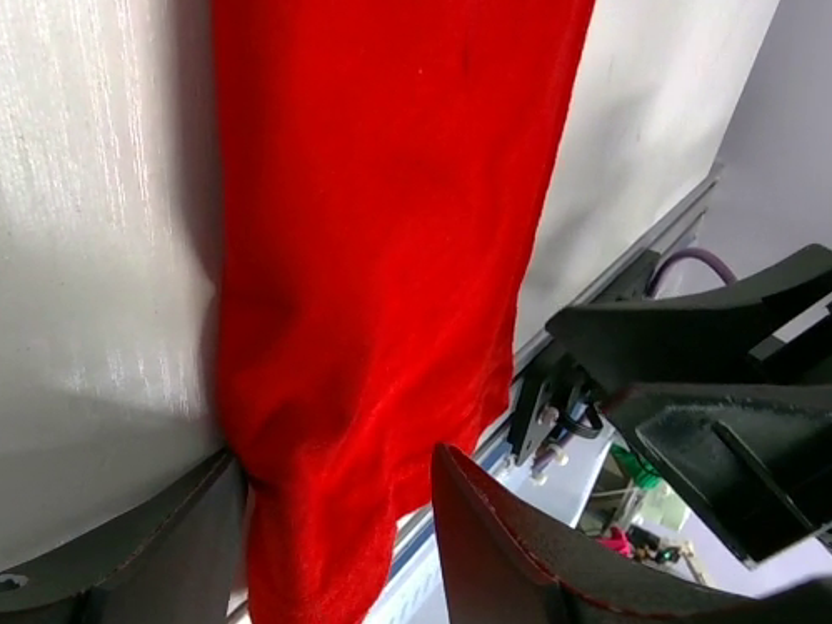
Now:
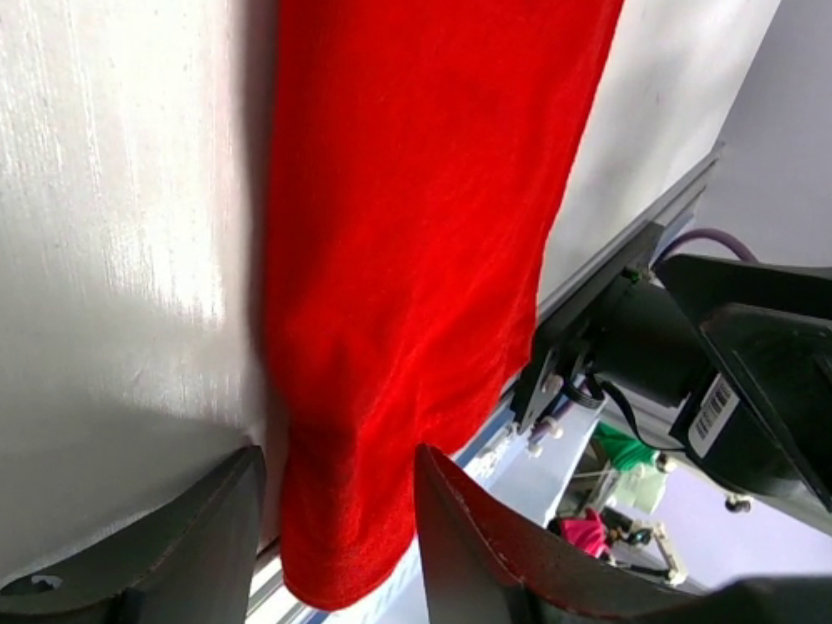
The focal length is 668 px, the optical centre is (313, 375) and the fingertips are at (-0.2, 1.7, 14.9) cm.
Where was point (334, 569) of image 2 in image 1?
[296, 620]
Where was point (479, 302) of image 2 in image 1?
[454, 349]
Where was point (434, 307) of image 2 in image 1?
[399, 361]
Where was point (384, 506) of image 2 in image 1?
[348, 556]
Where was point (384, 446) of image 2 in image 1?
[348, 497]
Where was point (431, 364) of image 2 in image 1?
[399, 416]
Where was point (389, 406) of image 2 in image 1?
[352, 459]
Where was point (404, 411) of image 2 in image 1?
[369, 463]
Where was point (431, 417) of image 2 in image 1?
[403, 469]
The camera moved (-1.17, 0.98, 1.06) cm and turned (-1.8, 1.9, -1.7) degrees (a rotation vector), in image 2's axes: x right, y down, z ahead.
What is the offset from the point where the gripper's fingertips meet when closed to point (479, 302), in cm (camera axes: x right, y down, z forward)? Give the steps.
Same point in image 1: (454, 349)
Lens distortion: small
Without the rotation = (454, 349) rotated by (1.8, -1.9, 1.7) degrees = (432, 332)
Disparity in x = 432 − 479 = -47 px
Pixels from centre = 432 − 313 = 119 px
Depth = (focal length × move right − pixels from centre × move ahead) / disparity = (668 × (-1.17) − 119 × 1.06) / (-47) = (-781.56 − 126.14) / (-47) = -907.7 / (-47) = 19.3 cm
Right of the camera = (x − centre x) × depth / focal length = (479 − 313) × 19.3 / 668 = 4.8 cm
Down from the camera = (y − centre y) × depth / focal length = (302 − 375) × 19.3 / 668 = -2.1 cm
From the fingertips = (right, down, depth) − fingertips = (4.8, -2.1, 19.3) − (-0.2, 1.7, 14.9) = (5.0, -3.8, 4.4) cm
Is that point where the fingertips would close? no
